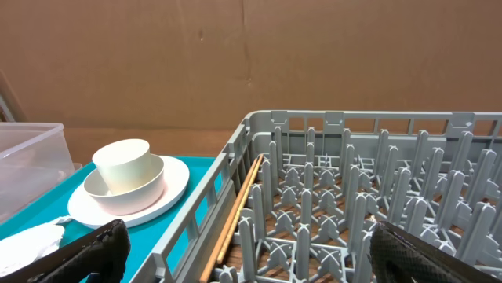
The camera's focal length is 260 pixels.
Operator: Need the left-right offset of the dish rack near (369, 126) wrt the fingertips. Measure in cm.
Robot: Probably 20.9 cm to the right.
Operator: Tell me the along-axis distance from the gripper's tips to the dish rack near (369, 126). Measure in cm.
Robot: About 34.6 cm along the axis.
